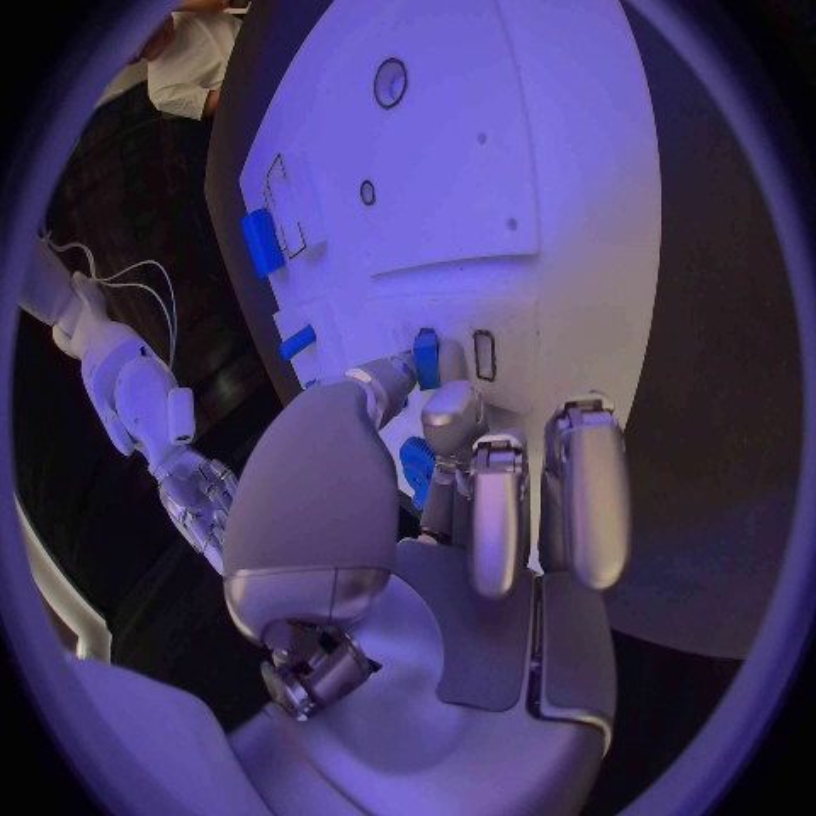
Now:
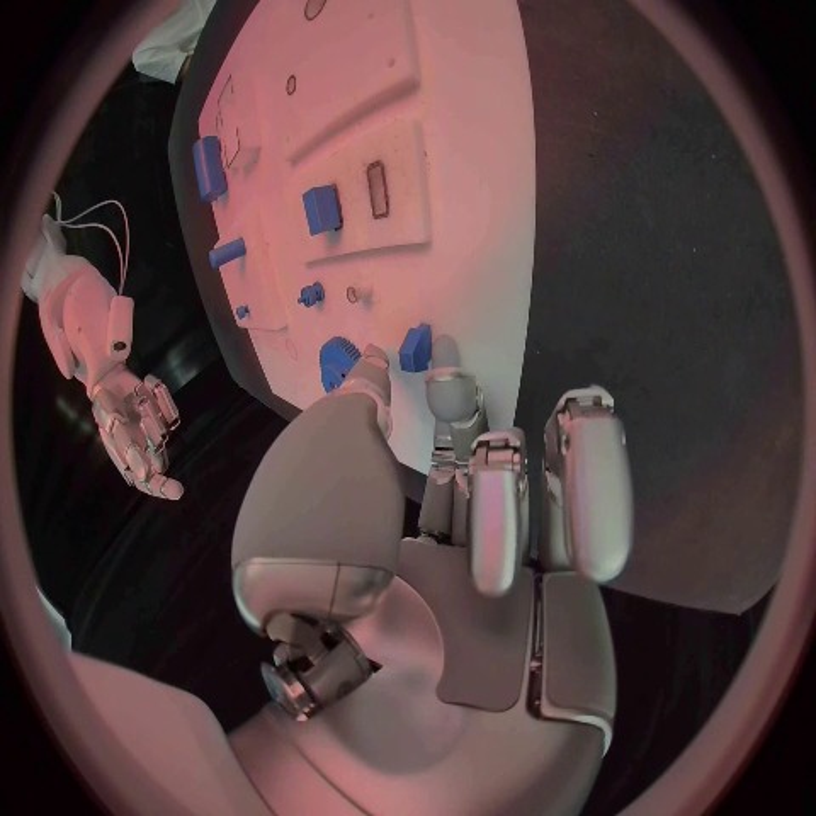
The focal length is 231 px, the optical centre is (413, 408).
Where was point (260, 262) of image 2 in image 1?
[334, 353]
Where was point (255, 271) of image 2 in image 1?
[328, 358]
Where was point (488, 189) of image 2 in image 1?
[591, 386]
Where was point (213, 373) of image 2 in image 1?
[260, 395]
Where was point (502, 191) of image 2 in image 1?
[603, 390]
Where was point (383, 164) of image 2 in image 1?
[493, 336]
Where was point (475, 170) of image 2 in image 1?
[583, 367]
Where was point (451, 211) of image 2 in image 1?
[554, 393]
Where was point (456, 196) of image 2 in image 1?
[561, 382]
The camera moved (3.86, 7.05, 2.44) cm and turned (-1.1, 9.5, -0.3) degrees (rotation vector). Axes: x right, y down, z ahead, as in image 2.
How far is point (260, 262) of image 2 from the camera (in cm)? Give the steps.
Match in image 1: (334, 353)
Lens distortion: too large to triangulate
Estimated depth ≈ 18.8 cm
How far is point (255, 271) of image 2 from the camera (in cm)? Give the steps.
Match in image 1: (328, 358)
Lens distortion: too large to triangulate
Estimated depth ≈ 19.6 cm
